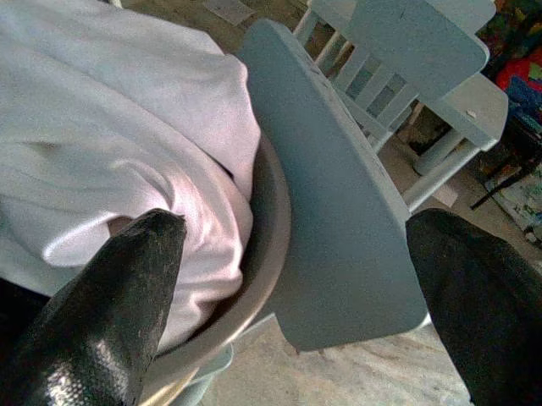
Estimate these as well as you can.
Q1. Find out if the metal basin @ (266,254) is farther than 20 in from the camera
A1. No.

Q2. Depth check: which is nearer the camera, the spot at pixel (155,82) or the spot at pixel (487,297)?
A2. The spot at pixel (487,297).

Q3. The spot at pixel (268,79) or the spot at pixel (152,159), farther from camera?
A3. The spot at pixel (268,79).

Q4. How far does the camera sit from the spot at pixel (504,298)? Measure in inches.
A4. 2.5 in.

